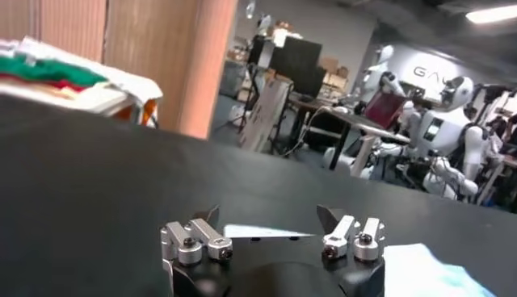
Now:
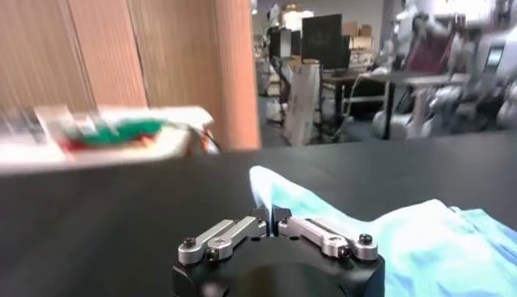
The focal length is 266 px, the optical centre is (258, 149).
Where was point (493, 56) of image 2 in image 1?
[432, 129]
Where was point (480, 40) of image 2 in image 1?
[426, 112]
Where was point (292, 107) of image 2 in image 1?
[254, 116]
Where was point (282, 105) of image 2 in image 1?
[246, 112]
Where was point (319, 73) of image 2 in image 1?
[287, 92]
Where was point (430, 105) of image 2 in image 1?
[375, 153]
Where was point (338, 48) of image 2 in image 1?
[310, 75]
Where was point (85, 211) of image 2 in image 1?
out of view
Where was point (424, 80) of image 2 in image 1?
[374, 129]
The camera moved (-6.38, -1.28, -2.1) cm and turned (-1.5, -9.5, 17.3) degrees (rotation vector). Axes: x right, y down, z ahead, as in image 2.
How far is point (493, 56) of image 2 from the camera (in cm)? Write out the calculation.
In image 1: (432, 129)
Lens distortion: small
Without the rotation = (432, 129) rotated by (1.5, 9.5, -17.3) degrees = (486, 54)
Shift in x = 486 - 493 = -7 px, too small to triangulate
Depth by eye ≈ 163.5 cm
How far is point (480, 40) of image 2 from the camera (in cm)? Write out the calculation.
In image 1: (426, 112)
Lens distortion: small
Without the rotation = (426, 112) rotated by (1.5, 9.5, -17.3) degrees = (473, 38)
Shift in x = 473 - 480 = -7 px, too small to triangulate
Depth by eye ≈ 171.3 cm
